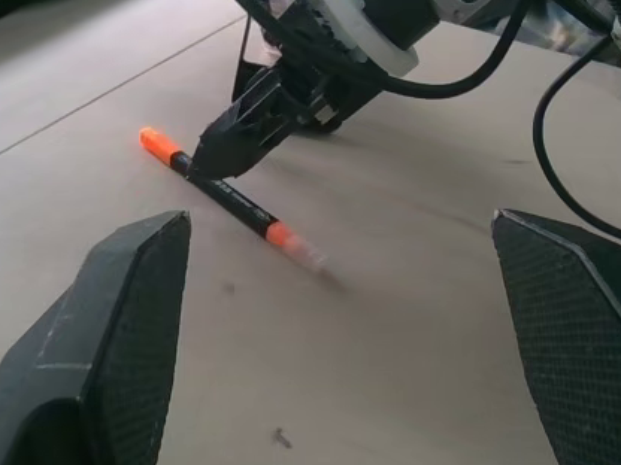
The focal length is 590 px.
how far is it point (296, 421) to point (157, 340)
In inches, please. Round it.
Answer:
~5 in
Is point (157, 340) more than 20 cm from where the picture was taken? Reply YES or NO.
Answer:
NO
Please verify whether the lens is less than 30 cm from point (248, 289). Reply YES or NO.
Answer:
YES
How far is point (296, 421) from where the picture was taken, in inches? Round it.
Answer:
~8 in
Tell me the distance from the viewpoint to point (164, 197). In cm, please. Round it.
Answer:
~29 cm
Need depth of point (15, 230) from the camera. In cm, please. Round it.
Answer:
~25 cm
